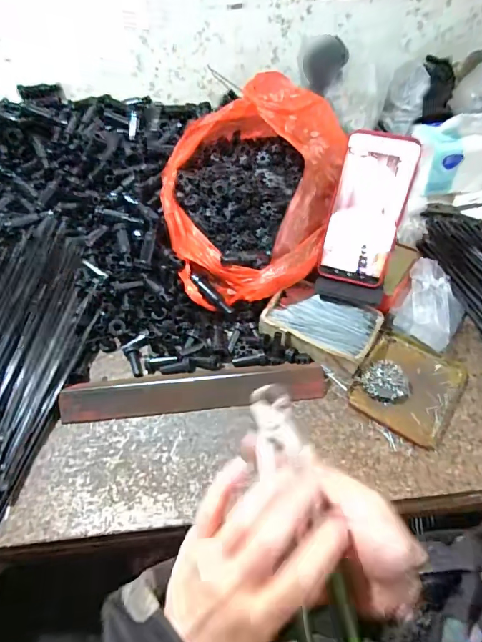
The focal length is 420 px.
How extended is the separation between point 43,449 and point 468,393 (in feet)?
1.547

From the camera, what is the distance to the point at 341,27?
0.672 meters

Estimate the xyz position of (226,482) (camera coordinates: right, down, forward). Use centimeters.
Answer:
(-1.0, 10.6, 27.6)

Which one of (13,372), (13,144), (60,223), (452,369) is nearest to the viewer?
(13,372)

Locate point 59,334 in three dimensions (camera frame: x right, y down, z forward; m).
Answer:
(-0.208, 0.015, 0.480)

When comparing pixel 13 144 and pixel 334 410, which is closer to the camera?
pixel 334 410

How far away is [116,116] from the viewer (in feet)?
2.228

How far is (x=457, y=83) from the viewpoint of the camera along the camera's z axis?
67.9 centimetres

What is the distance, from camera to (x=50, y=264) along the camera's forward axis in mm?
516

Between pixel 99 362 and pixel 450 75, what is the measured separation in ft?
2.305

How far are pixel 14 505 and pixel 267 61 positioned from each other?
0.739 meters

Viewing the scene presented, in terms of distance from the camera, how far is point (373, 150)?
450mm

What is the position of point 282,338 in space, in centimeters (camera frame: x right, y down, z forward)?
(4.9, 2.1, 49.1)

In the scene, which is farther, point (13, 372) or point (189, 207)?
point (189, 207)

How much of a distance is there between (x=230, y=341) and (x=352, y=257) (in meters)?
0.176

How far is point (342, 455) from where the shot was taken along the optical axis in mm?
430

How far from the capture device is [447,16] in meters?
0.676

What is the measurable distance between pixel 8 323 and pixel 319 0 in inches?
25.49

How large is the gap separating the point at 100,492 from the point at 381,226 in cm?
41.1

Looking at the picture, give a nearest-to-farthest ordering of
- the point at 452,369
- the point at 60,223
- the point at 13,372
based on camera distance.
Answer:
the point at 13,372, the point at 452,369, the point at 60,223

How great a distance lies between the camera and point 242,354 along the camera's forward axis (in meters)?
0.501

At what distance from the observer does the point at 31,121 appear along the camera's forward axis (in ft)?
2.189
